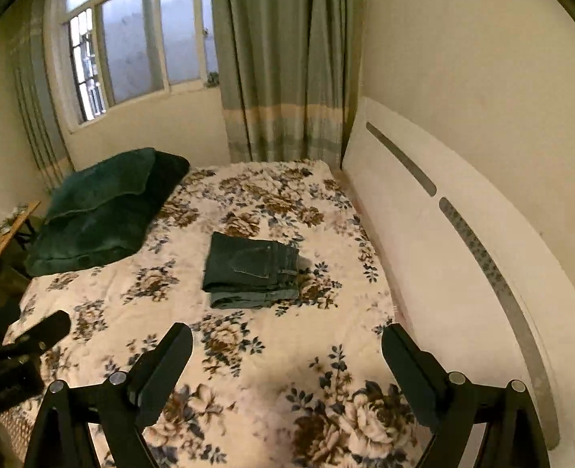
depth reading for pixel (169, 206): 44 in
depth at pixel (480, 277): 17 in
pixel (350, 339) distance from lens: 25 in
